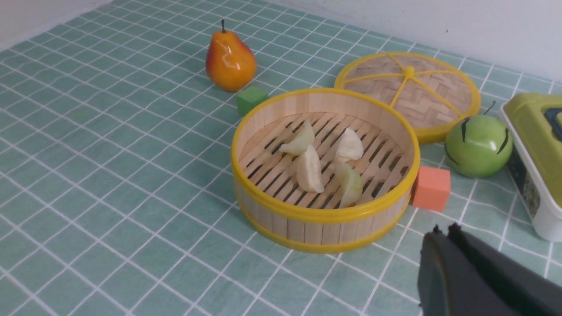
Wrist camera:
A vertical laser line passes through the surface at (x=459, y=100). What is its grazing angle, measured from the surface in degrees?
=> Approx. 83°.
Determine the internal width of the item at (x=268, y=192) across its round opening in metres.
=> Approx. 0.21 m.
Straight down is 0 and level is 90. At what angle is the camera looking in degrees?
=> Approx. 46°.
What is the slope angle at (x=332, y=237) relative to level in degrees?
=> Approx. 89°.
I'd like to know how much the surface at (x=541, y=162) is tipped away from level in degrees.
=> Approx. 61°.
